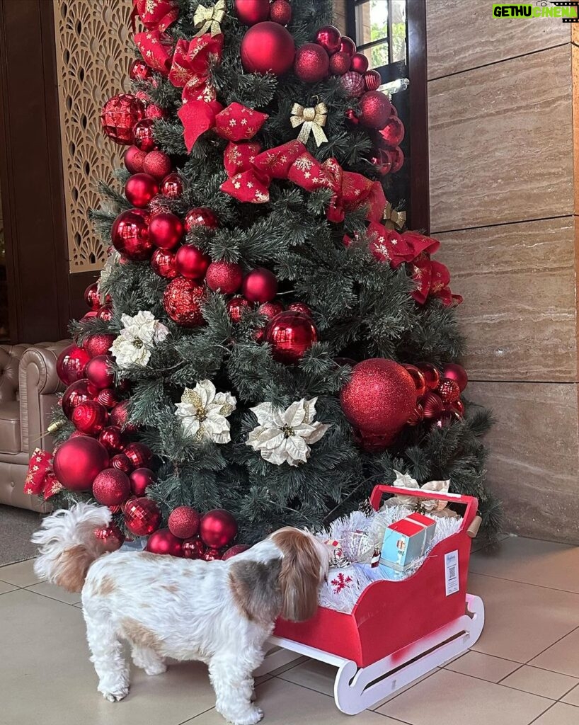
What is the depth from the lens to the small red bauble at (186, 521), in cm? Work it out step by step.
Edges: (184, 506), (184, 540)
Actual size across the line of sight ≈ 8.0 cm
Apparent size = 540 − 506 = 34 px
Focal length ≈ 700 px
Distance from the camera = focal length × actual size / apparent size = 700 × 8.0 / 34 = 164.7 cm
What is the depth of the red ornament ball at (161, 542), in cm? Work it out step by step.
Edges: (146, 542), (181, 542)
Actual size across the line of sight ≈ 8.3 cm
Apparent size = 181 − 146 = 35 px
Distance from the camera = focal length × actual size / apparent size = 700 × 8.3 / 35 = 166.0 cm
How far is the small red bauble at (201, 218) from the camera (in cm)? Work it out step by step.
Edges: (184, 220), (218, 220)
Actual size across the line of sight ≈ 8.8 cm
Apparent size = 218 − 184 = 34 px
Distance from the camera = focal length × actual size / apparent size = 700 × 8.8 / 34 = 181.2 cm
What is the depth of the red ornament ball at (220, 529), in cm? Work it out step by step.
Edges: (218, 509), (218, 549)
Actual size across the line of sight ≈ 9.3 cm
Apparent size = 549 − 509 = 40 px
Distance from the camera = focal length × actual size / apparent size = 700 × 9.3 / 40 = 162.8 cm
